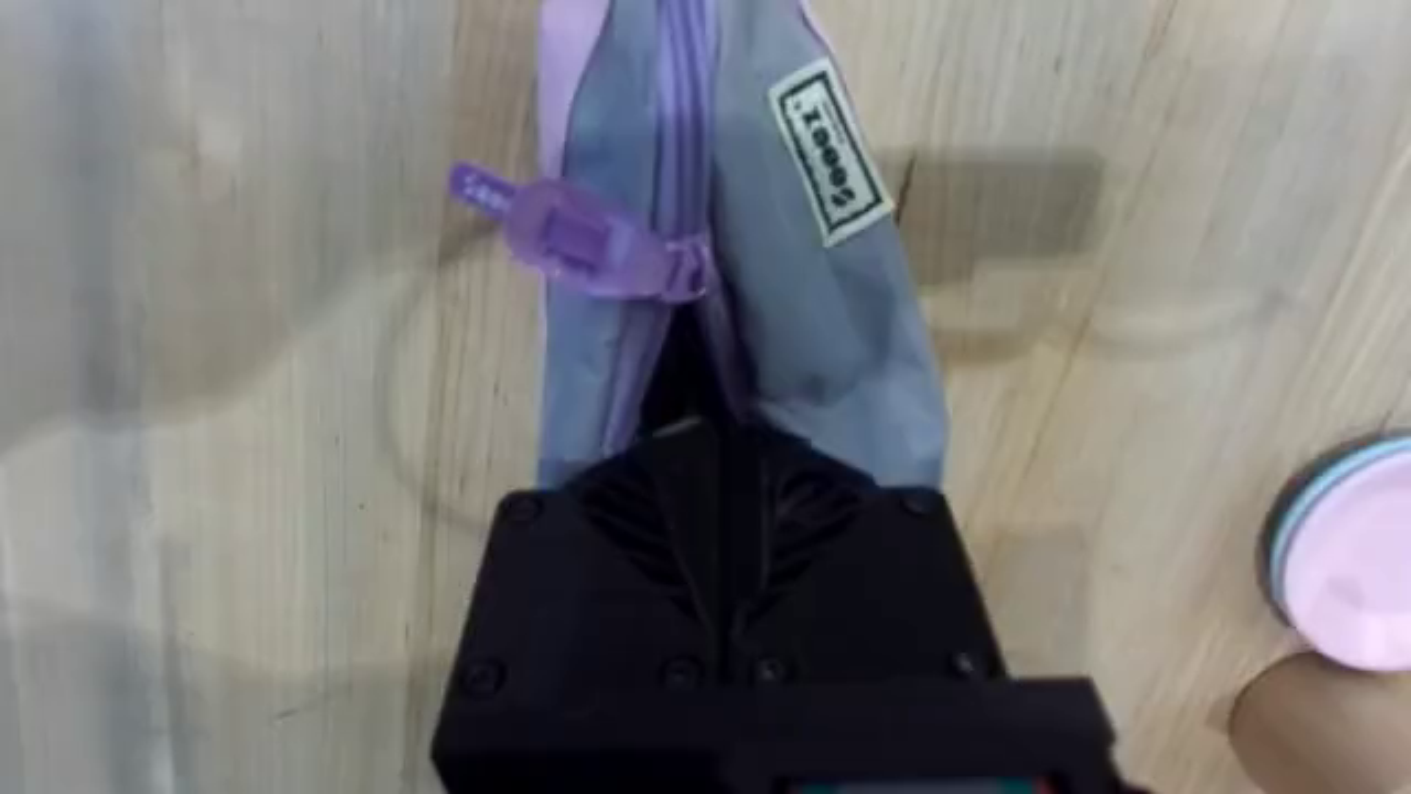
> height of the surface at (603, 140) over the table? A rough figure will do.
8 cm.
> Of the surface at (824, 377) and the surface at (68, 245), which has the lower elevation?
The surface at (68, 245).
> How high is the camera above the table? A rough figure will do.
25 cm.
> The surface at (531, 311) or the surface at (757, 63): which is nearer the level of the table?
The surface at (531, 311).
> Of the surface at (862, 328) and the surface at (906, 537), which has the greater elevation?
The surface at (906, 537).
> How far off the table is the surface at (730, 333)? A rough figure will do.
8 cm.
